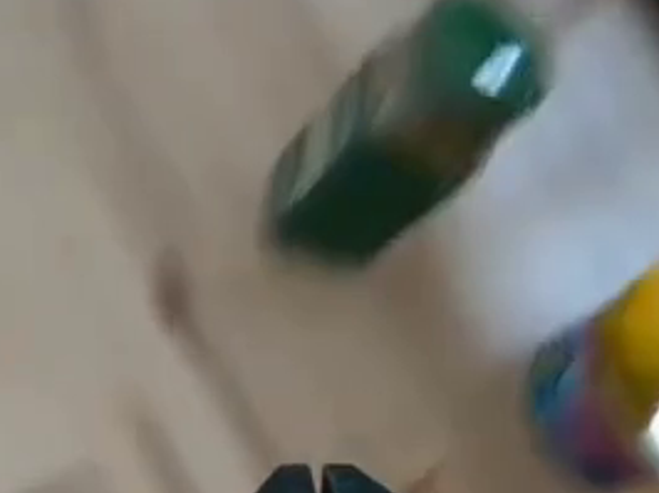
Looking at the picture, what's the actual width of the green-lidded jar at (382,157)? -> Best guess: 5.0 centimeters.
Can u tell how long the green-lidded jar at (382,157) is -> 10.6 centimeters end to end.
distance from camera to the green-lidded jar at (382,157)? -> About 25.5 centimeters.
